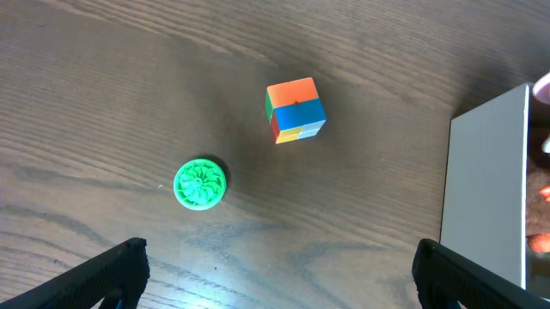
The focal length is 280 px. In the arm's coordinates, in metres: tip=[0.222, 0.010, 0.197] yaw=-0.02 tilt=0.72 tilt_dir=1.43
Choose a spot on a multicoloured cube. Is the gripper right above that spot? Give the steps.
Multicoloured cube: at (296, 117)
Spot straight below the gripper: (254, 235)
Offset right in the picture ≈ 0.037 m
Offset up in the picture ≈ 0.116 m
Picture right, in the arm's axes = (cos(yaw), sin(yaw)) = (cos(-0.02), sin(-0.02)) = (1.000, -0.020)
Picture up, in the arm's axes = (-sin(yaw), cos(yaw)) = (0.020, 1.000)
Move = offset right · picture right + offset up · picture up = 0.037 · (1.000, -0.020) + 0.116 · (0.020, 1.000) = (0.039, 0.115) m
New position = tip + move = (0.222, 0.010) + (0.039, 0.115) = (0.261, 0.125) m
Distance to move = √(0.039² + 0.115²) = 0.121 m
Lined up (within 0.02 m)? 0.121 ≥ 0.02, so no
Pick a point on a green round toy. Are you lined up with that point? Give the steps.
Green round toy: at (199, 179)
Spot straight below the gripper: (254, 235)
Offset right in the picture ≈ -0.057 m
Offset up in the picture ≈ 0.054 m
Picture right, in the arm's axes = (cos(yaw), sin(yaw)) = (cos(-0.02), sin(-0.02)) = (1.000, -0.020)
Picture up, in the arm's axes = (-sin(yaw), cos(yaw)) = (0.020, 1.000)
Move = offset right · picture right + offset up · picture up = -0.057 · (1.000, -0.020) + 0.054 · (0.020, 1.000) = (-0.056, 0.055) m
New position = tip + move = (0.222, 0.010) + (-0.056, 0.055) = (0.166, 0.065) m
Distance to move = √((-0.056)² + 0.055²) = 0.078 m
Lined up (within 0.02 m)? 0.078 ≥ 0.02, so no
